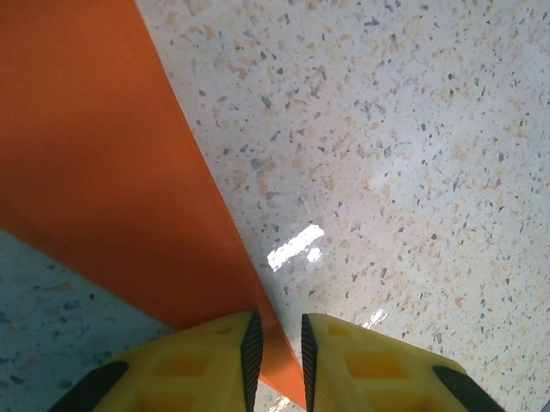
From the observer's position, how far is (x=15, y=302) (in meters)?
0.068

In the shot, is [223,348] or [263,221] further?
[263,221]

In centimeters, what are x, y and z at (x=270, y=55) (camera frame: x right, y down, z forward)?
(-0.1, -3.8, 8.5)

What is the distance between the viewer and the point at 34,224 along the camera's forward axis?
6.6cm

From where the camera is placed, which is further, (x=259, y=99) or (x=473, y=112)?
(x=473, y=112)

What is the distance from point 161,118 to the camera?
0.074m

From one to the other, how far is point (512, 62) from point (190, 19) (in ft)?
0.410

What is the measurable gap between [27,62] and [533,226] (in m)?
0.194

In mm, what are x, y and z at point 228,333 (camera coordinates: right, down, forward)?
(-11, 29, 75)

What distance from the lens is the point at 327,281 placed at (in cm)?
10.4

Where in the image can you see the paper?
[86,154]

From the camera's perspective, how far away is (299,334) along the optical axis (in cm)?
10.2

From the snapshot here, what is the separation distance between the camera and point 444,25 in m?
0.110

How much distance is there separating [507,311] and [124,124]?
177mm

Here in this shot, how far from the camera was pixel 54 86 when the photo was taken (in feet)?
0.210

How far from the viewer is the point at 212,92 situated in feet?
0.261

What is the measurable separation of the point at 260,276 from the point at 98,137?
5.3 cm

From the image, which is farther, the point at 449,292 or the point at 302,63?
the point at 449,292

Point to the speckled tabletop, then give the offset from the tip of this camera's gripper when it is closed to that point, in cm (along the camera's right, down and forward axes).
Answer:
(412, 154), offset (4.5, -5.1, 1.9)
